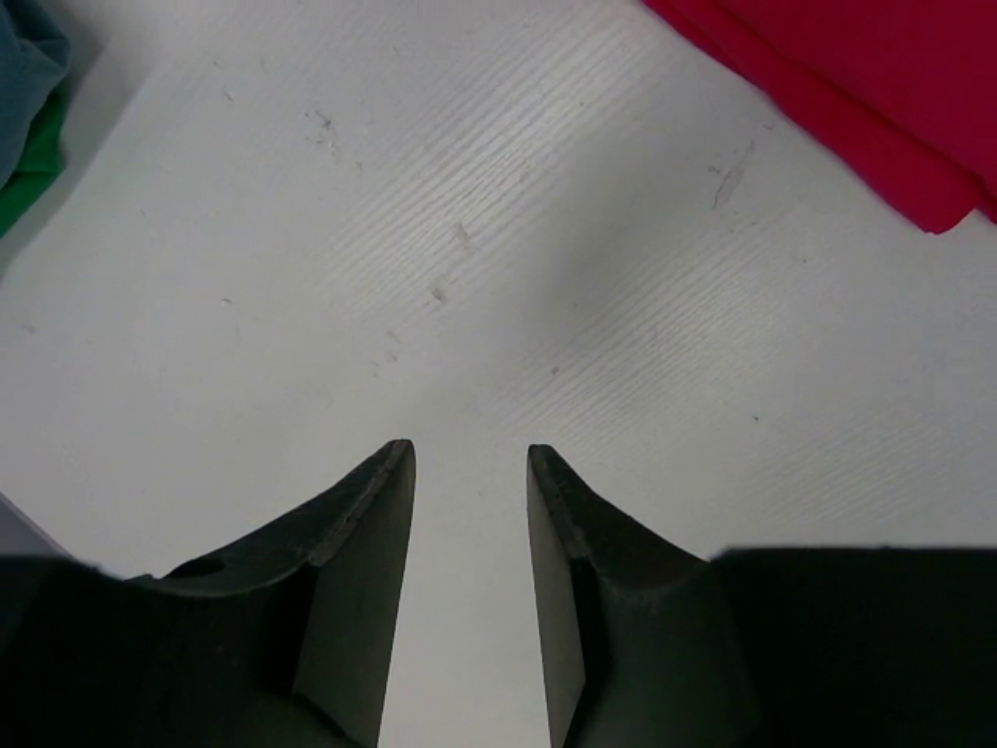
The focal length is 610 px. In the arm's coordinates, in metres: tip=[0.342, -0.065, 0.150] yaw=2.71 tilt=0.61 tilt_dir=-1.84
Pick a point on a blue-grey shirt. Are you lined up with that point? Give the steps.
Blue-grey shirt: at (28, 70)
Spot straight below the gripper: (514, 340)
Error right in the image: about -0.169 m
Error up in the image: about 0.104 m
Image right, in the arm's axes = (cos(yaw), sin(yaw)) = (cos(2.71), sin(2.71)) = (-0.908, 0.418)
Image up, in the arm's axes = (-sin(yaw), cos(yaw)) = (-0.418, -0.908)
Move = error right * image right + error up * image up = -0.169 * (-0.908, 0.418) + 0.104 * (-0.418, -0.908) = (0.110, -0.165) m
New position = tip + move = (0.342, -0.065) + (0.110, -0.165) = (0.452, -0.230) m
Distance to move = sqrt(0.110^2 + (-0.165)^2) = 0.198 m
Lined up (within 0.02 m)? 0.198 >= 0.02, so no
